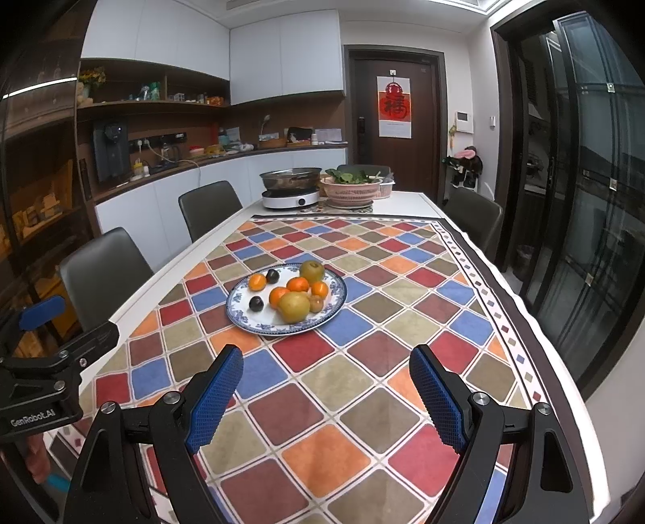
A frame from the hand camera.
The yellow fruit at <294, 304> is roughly 5cm across.
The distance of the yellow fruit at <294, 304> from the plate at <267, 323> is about 6cm.
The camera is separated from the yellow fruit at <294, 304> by 37cm.
